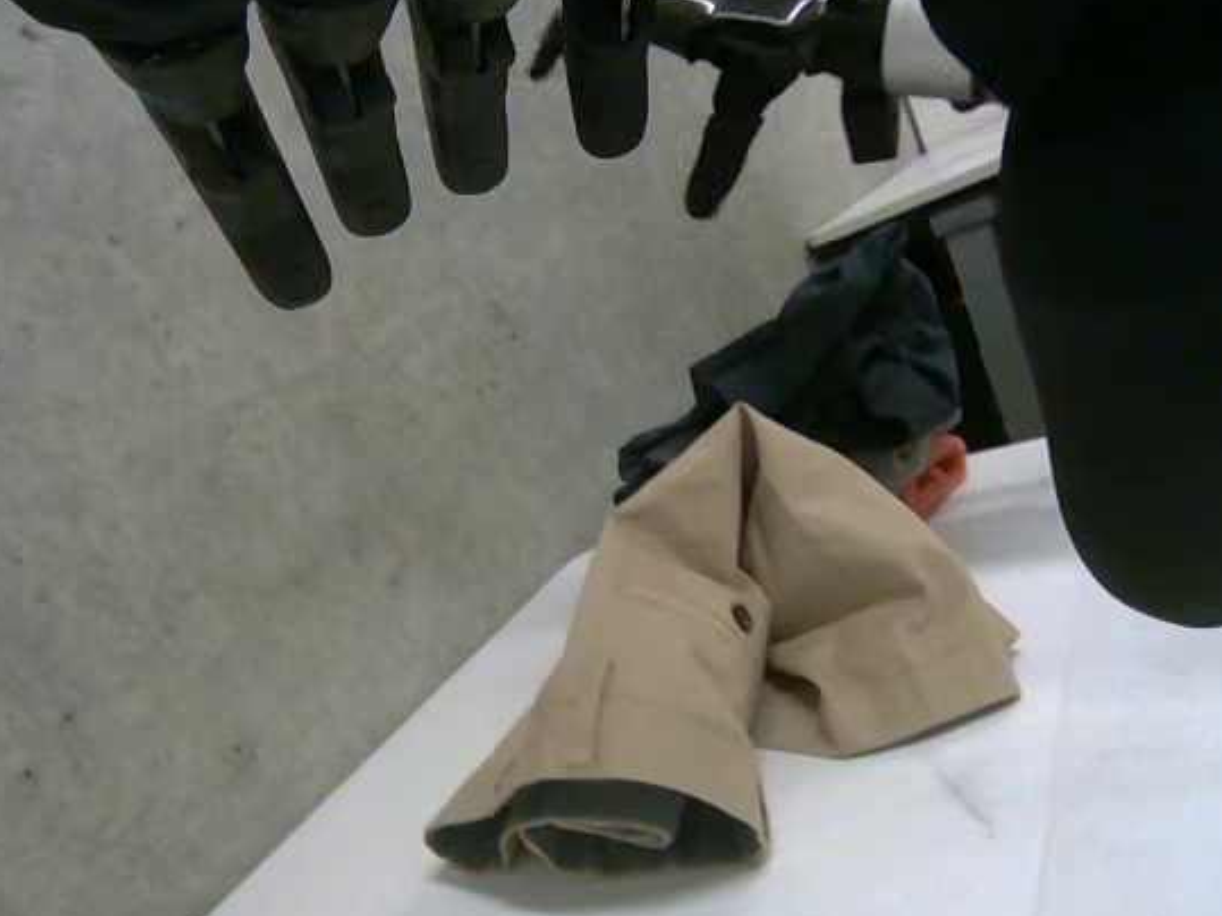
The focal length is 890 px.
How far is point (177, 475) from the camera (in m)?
0.66
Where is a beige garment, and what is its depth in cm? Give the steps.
Position in the image: (771, 606)
Endpoints: (528, 851), (916, 517)
Size in pixels = sqrt((916 - 528)^2 + (851 - 517)^2) = 512 px
Actual size ≈ 27.6 cm
Distance = focal length * actual size / size in pixels = 890 * 27.6 / 512 = 48.0 cm
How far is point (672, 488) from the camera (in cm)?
50.0
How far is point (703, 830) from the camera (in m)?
0.46
